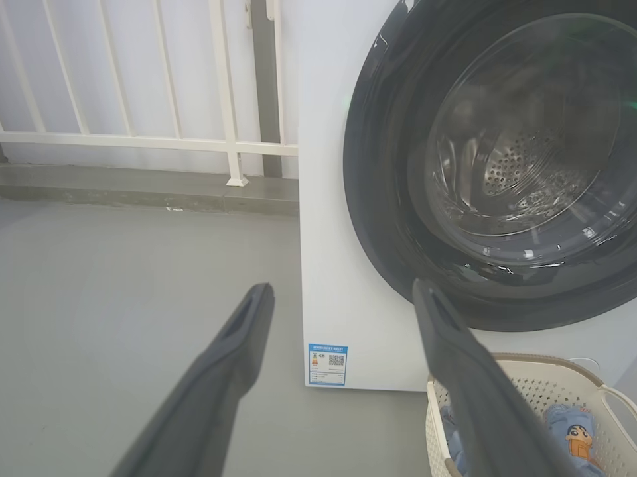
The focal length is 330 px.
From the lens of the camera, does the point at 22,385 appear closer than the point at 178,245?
Yes

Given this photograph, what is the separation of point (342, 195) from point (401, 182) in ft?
0.24

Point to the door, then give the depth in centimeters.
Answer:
(387, 198), 38.8 centimeters

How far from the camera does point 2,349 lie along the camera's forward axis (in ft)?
2.33

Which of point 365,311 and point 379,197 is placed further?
point 365,311

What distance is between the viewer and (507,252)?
455mm

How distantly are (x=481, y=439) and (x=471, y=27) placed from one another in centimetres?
36.8

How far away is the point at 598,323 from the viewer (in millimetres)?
472

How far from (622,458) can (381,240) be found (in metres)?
0.47

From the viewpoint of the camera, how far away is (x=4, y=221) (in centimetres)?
123.7

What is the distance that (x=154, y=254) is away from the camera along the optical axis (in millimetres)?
1058

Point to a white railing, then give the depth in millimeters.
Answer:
(127, 140), 1299 millimeters

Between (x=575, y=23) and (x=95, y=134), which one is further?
(x=95, y=134)

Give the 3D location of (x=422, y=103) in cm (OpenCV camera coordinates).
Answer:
(11.3, -14.7, 35.0)

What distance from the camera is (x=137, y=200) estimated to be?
4.343 ft

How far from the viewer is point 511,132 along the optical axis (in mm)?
400

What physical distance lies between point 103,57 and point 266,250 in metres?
0.86

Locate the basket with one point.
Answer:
(626, 411)

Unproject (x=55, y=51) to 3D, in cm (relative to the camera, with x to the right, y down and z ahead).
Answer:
(-88.3, -63.1, 116.9)

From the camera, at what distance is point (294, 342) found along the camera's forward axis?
722 mm
